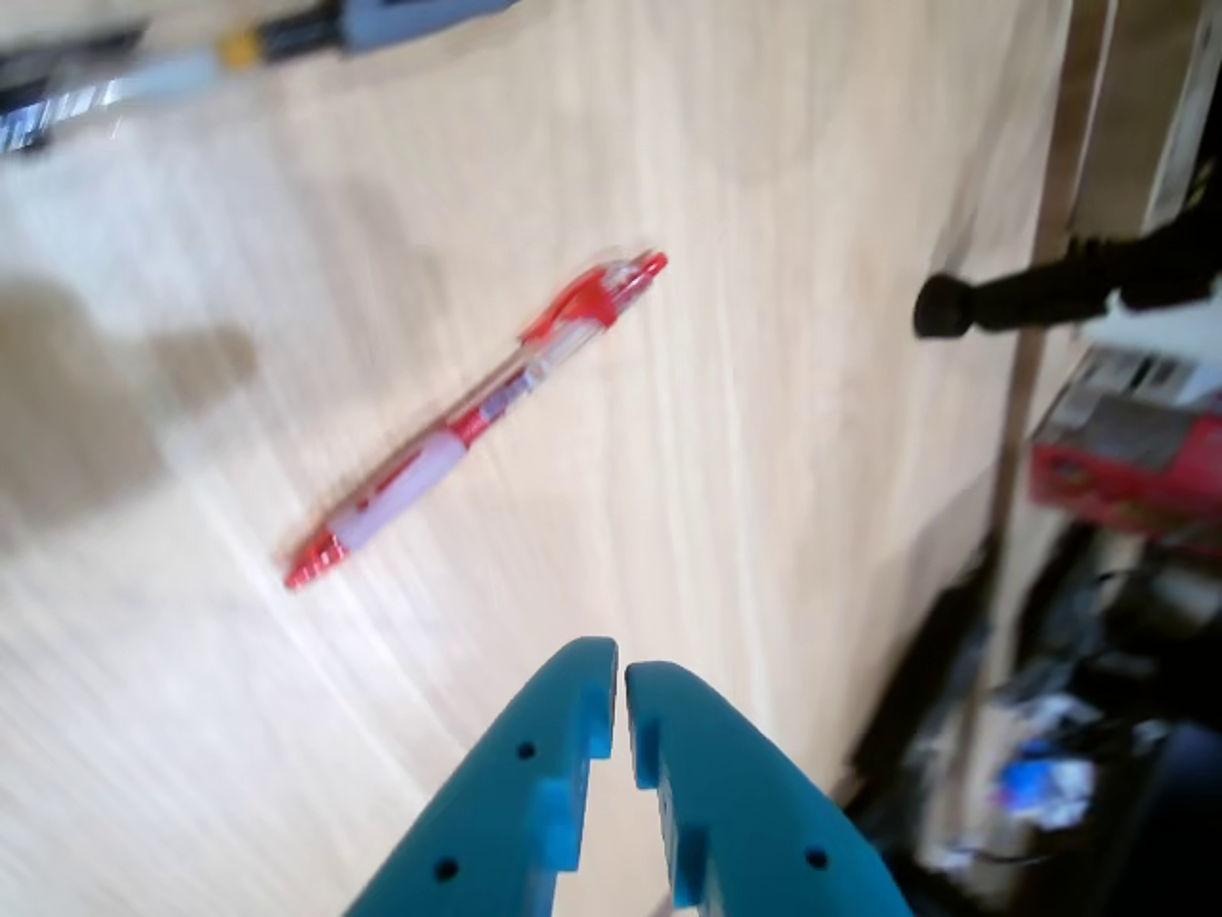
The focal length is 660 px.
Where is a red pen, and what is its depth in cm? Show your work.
Position in the image: (472, 411)
Edges: (287, 587), (650, 248)
Span in pixels = √((650 − 287)² + (587 − 248)²) = 497 px
Physical span ≈ 15.5 cm
Depth = focal length × physical span ÷ span in pixels = 660 × 15.5 ÷ 497 = 20.6 cm
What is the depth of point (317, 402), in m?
0.17
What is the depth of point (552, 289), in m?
0.20
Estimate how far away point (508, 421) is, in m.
0.21
